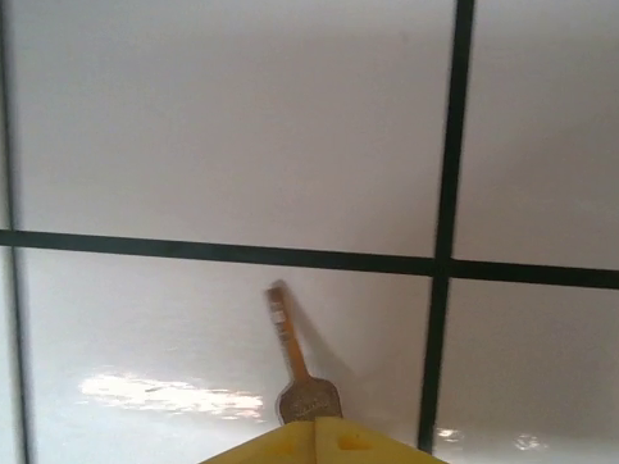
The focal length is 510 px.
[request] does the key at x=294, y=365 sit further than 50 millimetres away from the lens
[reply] yes
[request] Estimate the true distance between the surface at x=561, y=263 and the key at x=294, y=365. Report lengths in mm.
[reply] around 60 millimetres
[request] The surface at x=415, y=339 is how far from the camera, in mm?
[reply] around 108 millimetres
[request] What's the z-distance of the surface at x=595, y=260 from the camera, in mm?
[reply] around 101 millimetres
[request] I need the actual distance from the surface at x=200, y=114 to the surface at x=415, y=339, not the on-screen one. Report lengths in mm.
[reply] around 67 millimetres
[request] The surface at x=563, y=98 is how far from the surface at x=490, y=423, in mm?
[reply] around 69 millimetres
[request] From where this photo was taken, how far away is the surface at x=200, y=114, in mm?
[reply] around 109 millimetres
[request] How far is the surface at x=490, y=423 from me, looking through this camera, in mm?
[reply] around 108 millimetres
